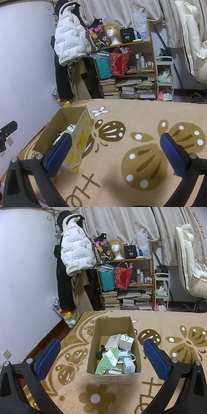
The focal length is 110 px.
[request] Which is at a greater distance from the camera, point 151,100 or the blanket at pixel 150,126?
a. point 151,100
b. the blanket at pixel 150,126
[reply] a.
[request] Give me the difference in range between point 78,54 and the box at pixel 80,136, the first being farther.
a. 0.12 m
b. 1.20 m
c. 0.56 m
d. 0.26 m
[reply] c.
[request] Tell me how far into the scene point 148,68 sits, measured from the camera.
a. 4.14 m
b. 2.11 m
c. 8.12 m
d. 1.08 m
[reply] d.
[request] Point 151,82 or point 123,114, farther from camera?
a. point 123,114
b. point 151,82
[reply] b.
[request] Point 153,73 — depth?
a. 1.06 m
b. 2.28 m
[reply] a.
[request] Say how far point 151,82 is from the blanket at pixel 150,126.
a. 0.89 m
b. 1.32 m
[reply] a.
